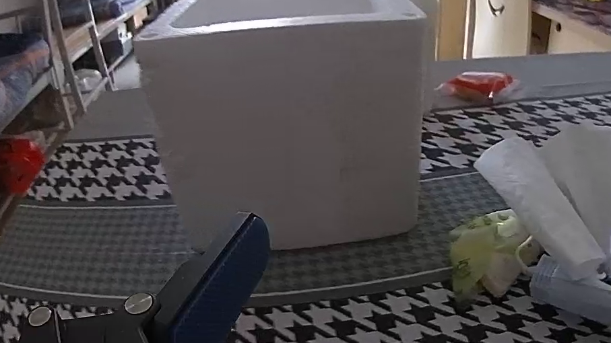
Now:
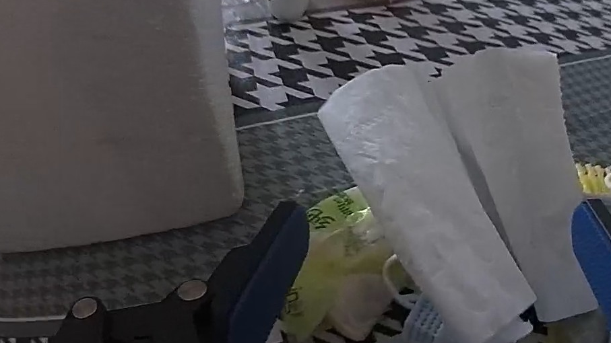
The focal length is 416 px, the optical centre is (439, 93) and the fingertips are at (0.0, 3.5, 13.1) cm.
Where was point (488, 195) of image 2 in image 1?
[575, 206]
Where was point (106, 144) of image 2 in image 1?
[346, 172]
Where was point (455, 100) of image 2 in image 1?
[553, 156]
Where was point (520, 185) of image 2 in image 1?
[595, 200]
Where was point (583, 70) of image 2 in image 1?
out of view
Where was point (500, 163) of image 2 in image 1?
[583, 188]
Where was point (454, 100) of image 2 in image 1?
[552, 156]
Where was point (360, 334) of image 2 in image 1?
[501, 292]
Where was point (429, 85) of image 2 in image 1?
[536, 150]
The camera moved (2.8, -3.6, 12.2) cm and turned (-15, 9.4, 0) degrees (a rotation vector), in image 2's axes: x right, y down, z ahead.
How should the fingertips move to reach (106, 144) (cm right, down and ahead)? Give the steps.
Same point in image 1: (346, 172)
Lens distortion: too large to triangulate
Depth by eye ≈ 12.0 cm
Right of the camera ≈ -12.7 cm
Down from the camera ≈ 1.9 cm
From the fingertips = (right, down, depth) − fingertips = (-12.7, 1.9, 12.0) − (0.0, 3.5, 13.1) = (-12.7, -1.6, -1.1) cm
Between the fingers? no
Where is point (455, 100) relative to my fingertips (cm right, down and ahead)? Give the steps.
Same point in image 1: (553, 156)
Lens distortion: small
Corrected for the turn = (553, 156) rotated by (15, -9.4, 0) degrees = (481, 46)
Shift in y = 46 − 100 = -54 px
Pixels from centre = 46 − 93 = -47 px
Depth = (focal length × move down − pixels from centre × move ahead) / shift = (416 × (-3.6) − (-47) × 12.2) / (-54) = (-1497.6 − (-573.4)) / (-54) = -924.2 / (-54) = 17.1 cm
Right of the camera = (x − centre x) × depth / focal length = (455 − 439) × 17.1 / 416 = 0.7 cm
Down from the camera = (y − centre y) × depth / focal length = (100 − 93) × 17.1 / 416 = 0.3 cm
From the fingertips = (right, down, depth) − fingertips = (0.7, 0.3, 17.1) − (0.0, 3.5, 13.1) = (0.7, -3.2, 4.0) cm
Between the fingers? no
